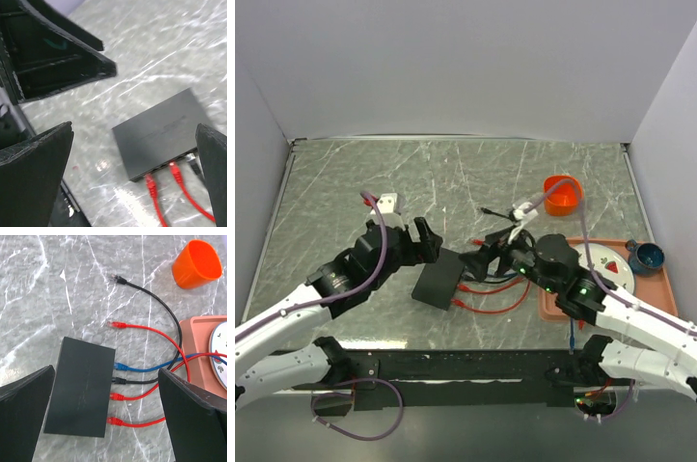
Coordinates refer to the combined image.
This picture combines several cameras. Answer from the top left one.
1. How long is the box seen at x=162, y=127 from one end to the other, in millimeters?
About 157 mm.
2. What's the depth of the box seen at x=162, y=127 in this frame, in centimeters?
It's about 36.7 cm away.
